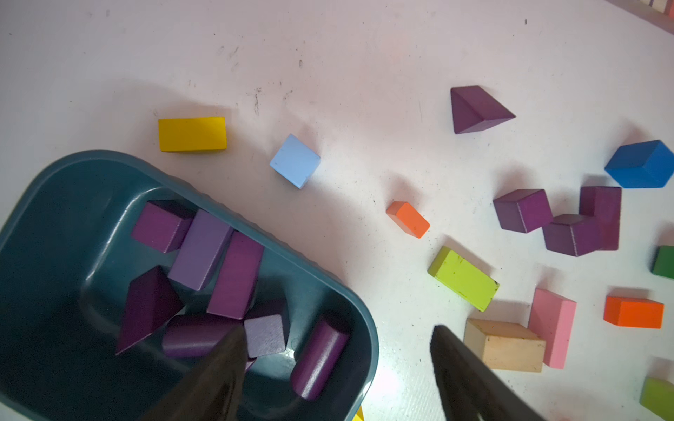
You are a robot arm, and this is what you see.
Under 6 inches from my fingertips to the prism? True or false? False.
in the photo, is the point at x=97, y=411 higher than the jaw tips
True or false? False.
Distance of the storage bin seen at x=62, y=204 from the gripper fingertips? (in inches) Around 7.7 inches to the storage bin.
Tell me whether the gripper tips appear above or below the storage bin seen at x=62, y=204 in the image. In the image, the gripper tips are below the storage bin seen at x=62, y=204.
